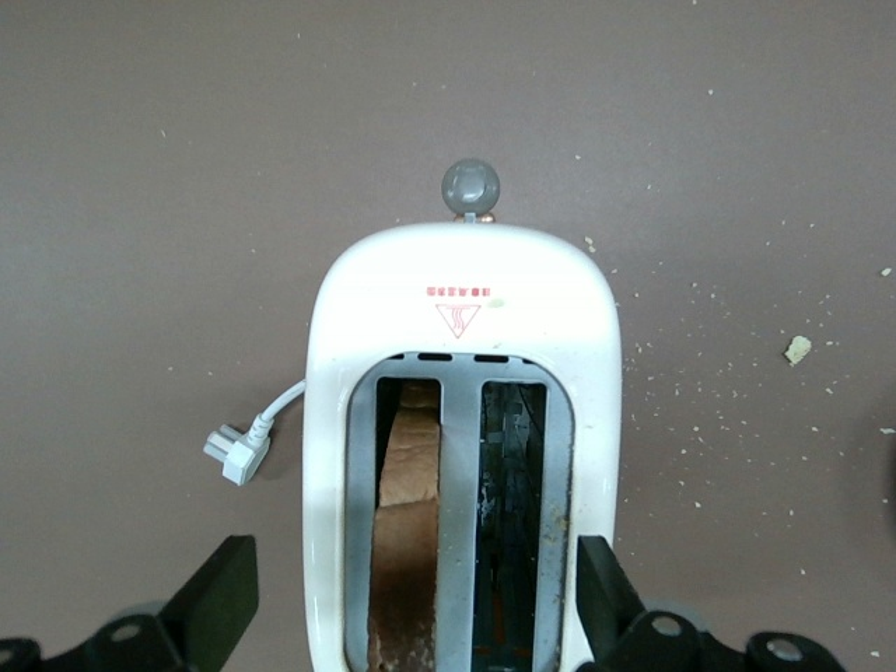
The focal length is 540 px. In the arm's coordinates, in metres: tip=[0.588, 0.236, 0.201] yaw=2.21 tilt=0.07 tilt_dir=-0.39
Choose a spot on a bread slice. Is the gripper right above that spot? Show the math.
Bread slice: at (406, 560)
Going straight down, the gripper lands at: (418, 547)
Error right in the picture ~ -0.002 m
Error up in the picture ~ 0.001 m
Picture right, in the arm's axes = (cos(yaw), sin(yaw)) = (cos(2.21), sin(2.21)) = (-0.597, 0.803)
Picture up, in the arm's axes = (-sin(yaw), cos(yaw)) = (-0.803, -0.597)
Move = error right * picture right + error up * picture up = -0.002 * (-0.597, 0.803) + 0.001 * (-0.803, -0.597) = (0.000, -0.002) m
Goal = tip + move = (0.588, 0.236) + (0.000, -0.002) = (0.588, 0.234) m
Length of the move = sqrt(0.000**2 + (-0.002)**2) = 0.002 m
Lined up (within 0.02 m)? 0.002 < 0.02, so yes
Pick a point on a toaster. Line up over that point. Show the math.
Toaster: at (462, 322)
Going straight down, the gripper lands at: (418, 547)
Error right in the picture ~ 0.013 m
Error up in the picture ~ 0.064 m
Picture right, in the arm's axes = (cos(yaw), sin(yaw)) = (cos(2.21), sin(2.21)) = (-0.597, 0.803)
Picture up, in the arm's axes = (-sin(yaw), cos(yaw)) = (-0.803, -0.597)
Move = error right * picture right + error up * picture up = 0.013 * (-0.597, 0.803) + 0.064 * (-0.803, -0.597) = (-0.059, -0.028) m
Goal = tip + move = (0.588, 0.236) + (-0.059, -0.028) = (0.529, 0.208) m
Length of the move = sqrt((-0.059)**2 + (-0.028)**2) = 0.065 m
Lined up already (within 0.02 m)? 0.065 >= 0.02, so no
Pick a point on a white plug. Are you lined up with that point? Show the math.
White plug: at (240, 448)
Going straight down, the gripper lands at: (418, 547)
Error right in the picture ~ -0.139 m
Error up in the picture ~ -0.028 m (measured parallel to the ground, though from here the point appears above the landing spot)
Picture right, in the arm's axes = (cos(yaw), sin(yaw)) = (cos(2.21), sin(2.21)) = (-0.597, 0.803)
Picture up, in the arm's axes = (-sin(yaw), cos(yaw)) = (-0.803, -0.597)
Move = error right * picture right + error up * picture up = -0.139 * (-0.597, 0.803) + (-0.028) * (-0.803, -0.597) = (0.105, -0.095) m
Goal = tip + move = (0.588, 0.236) + (0.105, -0.095) = (0.693, 0.141) m
Length of the move = sqrt(0.105**2 + (-0.095)**2) = 0.142 m
Lined up (within 0.02 m)? 0.142 >= 0.02, so no
